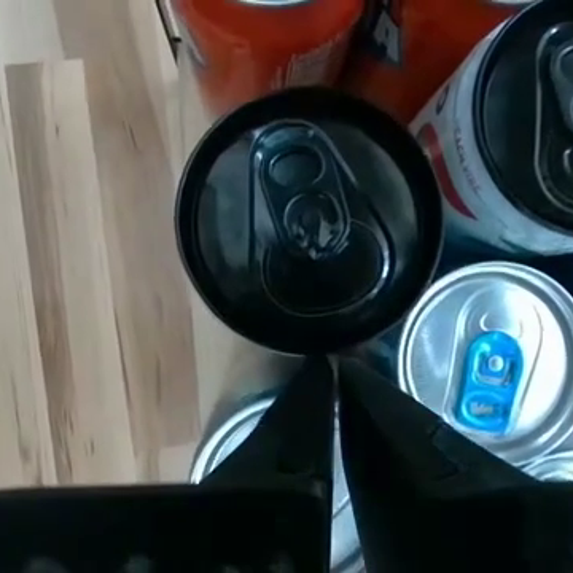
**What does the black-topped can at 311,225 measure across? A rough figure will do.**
2 in

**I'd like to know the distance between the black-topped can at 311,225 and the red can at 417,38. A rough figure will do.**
4 in

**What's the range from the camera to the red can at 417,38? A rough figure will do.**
6 in

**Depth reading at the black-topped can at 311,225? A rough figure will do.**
4 in

